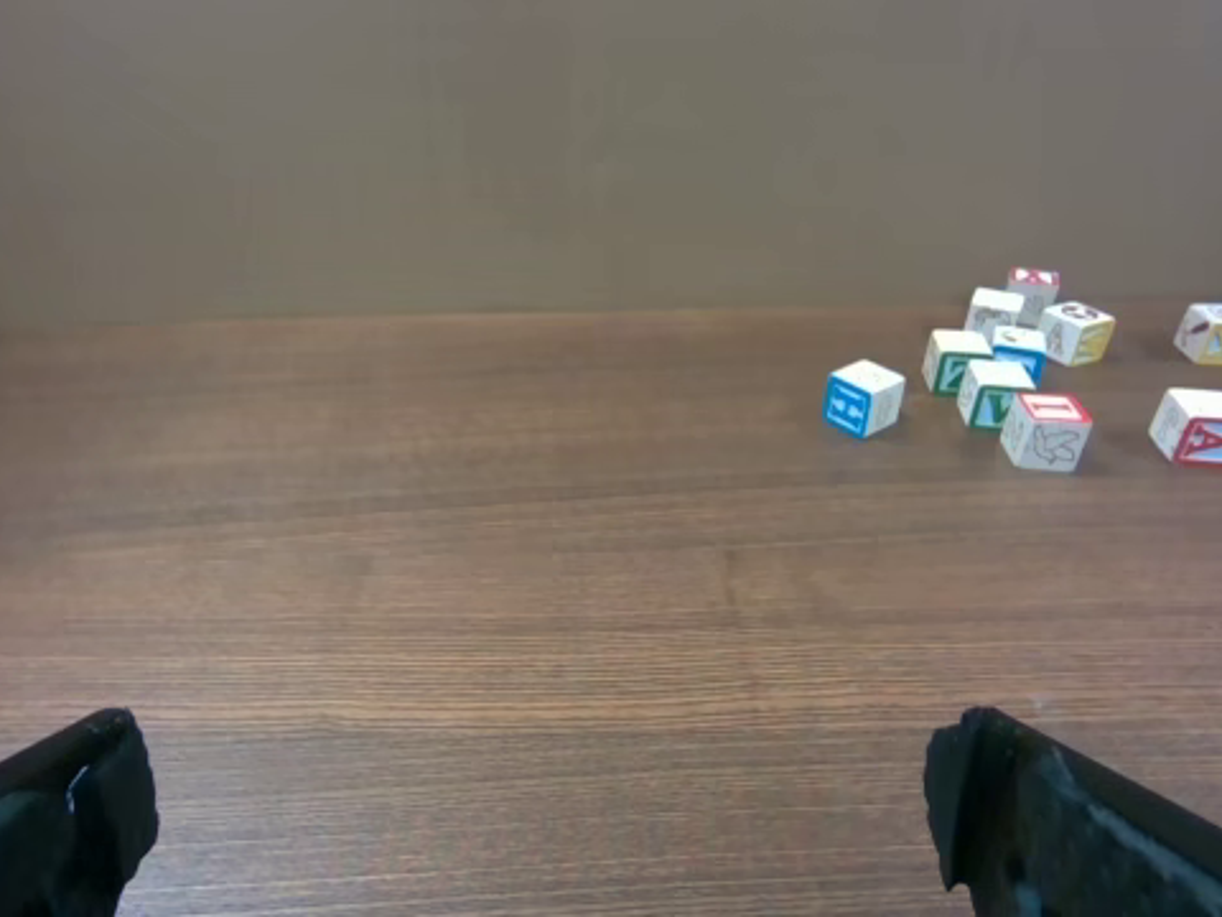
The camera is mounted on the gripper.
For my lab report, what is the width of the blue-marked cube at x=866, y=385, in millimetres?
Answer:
Around 41 mm
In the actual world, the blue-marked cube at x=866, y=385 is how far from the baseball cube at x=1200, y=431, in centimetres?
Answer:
Around 16.9 cm
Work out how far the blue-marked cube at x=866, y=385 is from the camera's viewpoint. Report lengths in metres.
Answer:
Around 0.456 m
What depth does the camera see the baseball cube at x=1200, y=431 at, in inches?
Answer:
Around 16.8 in
